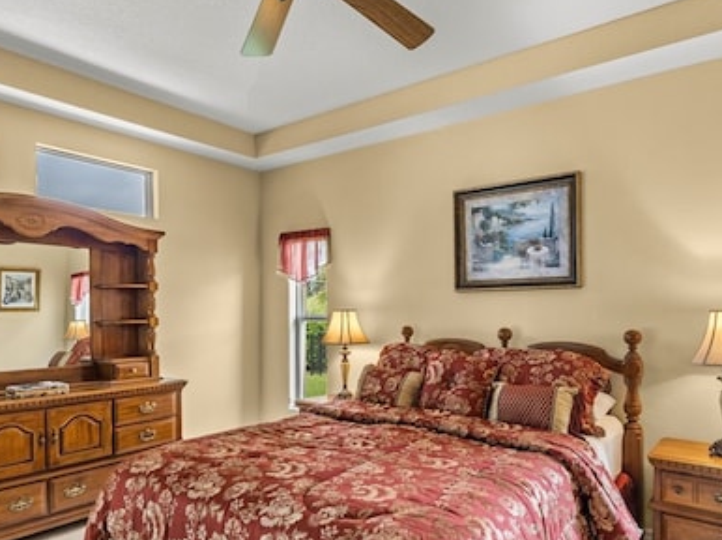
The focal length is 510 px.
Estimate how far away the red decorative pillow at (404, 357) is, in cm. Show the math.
Opposite edges: (378, 354), (424, 361)
Physical size ≈ 32.7 cm
Apparent size = √((424 − 378)² + (361 − 354)²) = 47 px
Distance = focal length × physical size ÷ apparent size = 510 × 32.7 ÷ 47 = 354.8 cm
